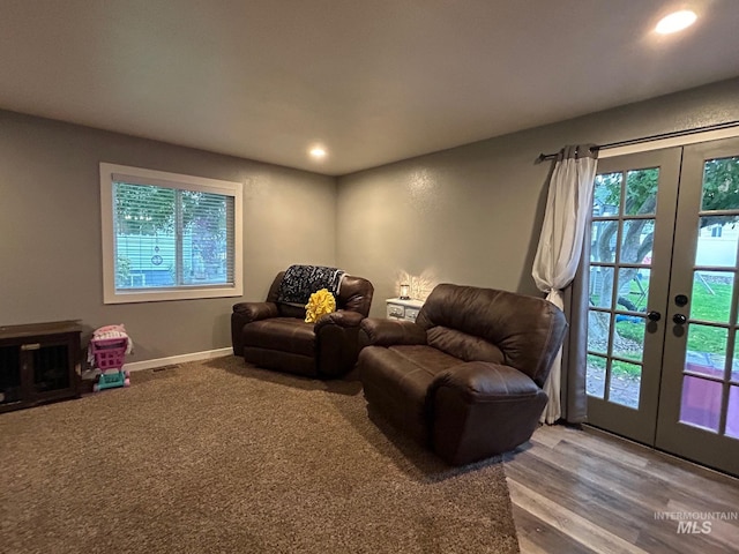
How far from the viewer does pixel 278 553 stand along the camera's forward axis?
1.47 metres

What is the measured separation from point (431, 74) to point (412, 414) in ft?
6.82

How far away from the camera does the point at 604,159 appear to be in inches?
101

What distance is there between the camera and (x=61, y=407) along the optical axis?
2775mm

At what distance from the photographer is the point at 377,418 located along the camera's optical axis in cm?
270

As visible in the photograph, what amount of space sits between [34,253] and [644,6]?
4456 millimetres

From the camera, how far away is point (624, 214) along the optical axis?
98.7 inches

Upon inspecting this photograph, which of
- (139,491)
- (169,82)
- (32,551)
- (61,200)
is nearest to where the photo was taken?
(32,551)

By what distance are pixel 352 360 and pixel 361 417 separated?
862mm

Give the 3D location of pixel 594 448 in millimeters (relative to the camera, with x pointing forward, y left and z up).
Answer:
(2395, -1532, -1170)

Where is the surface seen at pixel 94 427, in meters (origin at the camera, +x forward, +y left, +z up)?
(2.47, 1.94, -1.06)

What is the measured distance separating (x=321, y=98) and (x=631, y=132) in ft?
7.17

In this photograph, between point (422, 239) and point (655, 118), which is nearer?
point (655, 118)

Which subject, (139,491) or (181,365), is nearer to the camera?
(139,491)

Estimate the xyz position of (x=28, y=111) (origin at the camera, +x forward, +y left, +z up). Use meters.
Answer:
(2.86, 2.78, 1.35)

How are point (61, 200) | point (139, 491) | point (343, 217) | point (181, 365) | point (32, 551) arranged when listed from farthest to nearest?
point (343, 217)
point (181, 365)
point (61, 200)
point (139, 491)
point (32, 551)

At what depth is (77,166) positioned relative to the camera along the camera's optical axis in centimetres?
319

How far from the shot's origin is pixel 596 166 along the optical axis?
2.59 metres

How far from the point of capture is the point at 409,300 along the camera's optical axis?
13.0 feet

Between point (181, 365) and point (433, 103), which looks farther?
point (181, 365)

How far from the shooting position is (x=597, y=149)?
258 cm

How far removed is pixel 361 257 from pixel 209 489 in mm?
3314

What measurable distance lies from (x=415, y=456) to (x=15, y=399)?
309 cm
